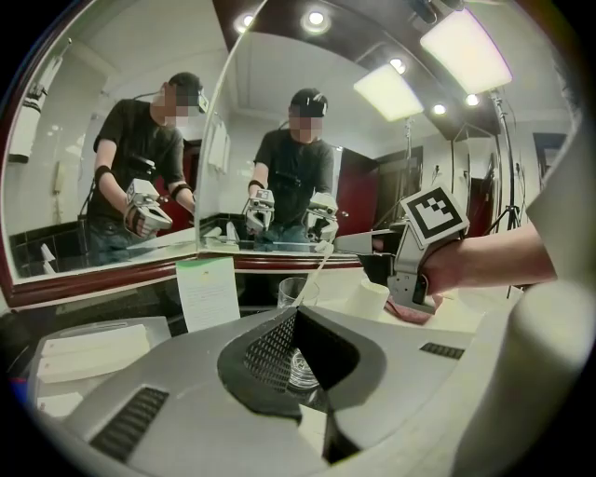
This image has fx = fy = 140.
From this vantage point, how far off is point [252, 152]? 1.47m from the camera.
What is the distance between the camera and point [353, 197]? It's 1.78m away.
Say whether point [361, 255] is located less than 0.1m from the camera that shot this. No
